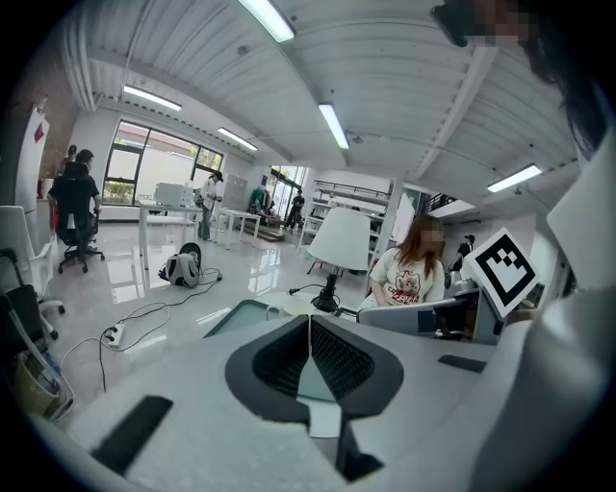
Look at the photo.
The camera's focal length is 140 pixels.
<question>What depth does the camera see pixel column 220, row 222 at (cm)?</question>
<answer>408.3 cm</answer>
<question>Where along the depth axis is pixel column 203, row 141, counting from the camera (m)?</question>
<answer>3.244 m</answer>
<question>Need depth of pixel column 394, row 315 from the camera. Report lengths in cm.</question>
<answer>11.3 cm</answer>
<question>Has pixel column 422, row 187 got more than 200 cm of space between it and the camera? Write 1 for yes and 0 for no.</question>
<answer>1</answer>
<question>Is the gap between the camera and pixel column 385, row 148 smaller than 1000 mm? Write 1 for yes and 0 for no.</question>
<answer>0</answer>
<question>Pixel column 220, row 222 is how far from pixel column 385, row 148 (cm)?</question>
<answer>480.0 cm</answer>
